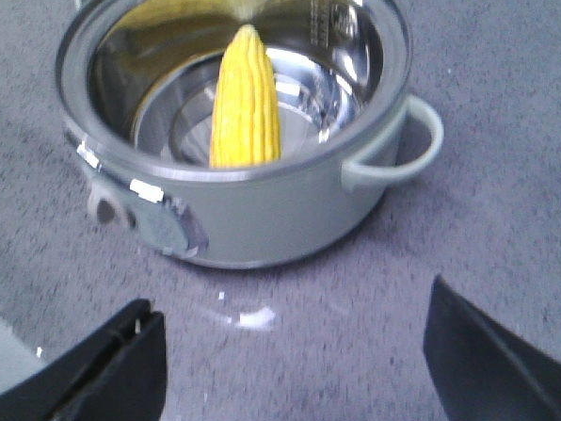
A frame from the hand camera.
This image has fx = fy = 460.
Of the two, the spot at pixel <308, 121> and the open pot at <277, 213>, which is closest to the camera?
open pot at <277, 213>
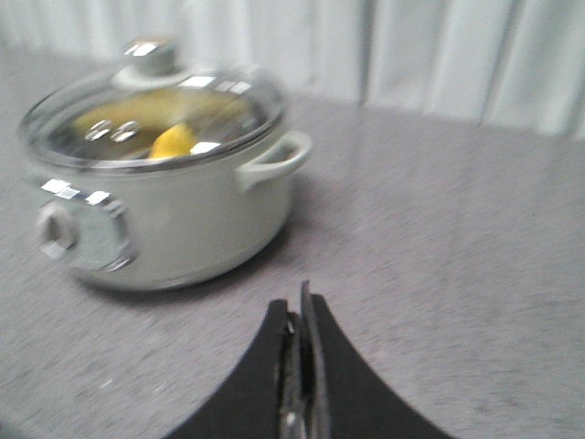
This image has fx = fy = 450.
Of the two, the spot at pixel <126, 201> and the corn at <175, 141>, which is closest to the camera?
spot at pixel <126, 201>
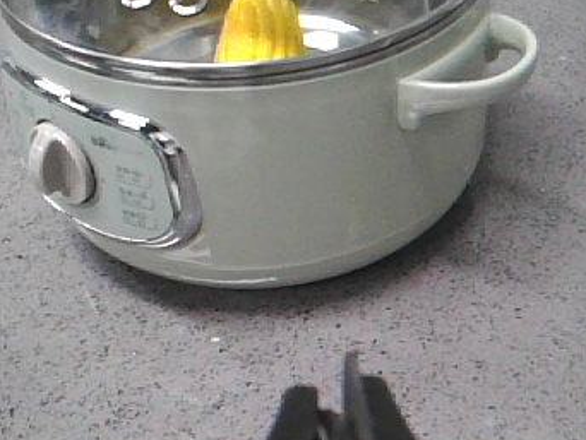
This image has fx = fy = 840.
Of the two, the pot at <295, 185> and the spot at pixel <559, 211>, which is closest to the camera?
pot at <295, 185>
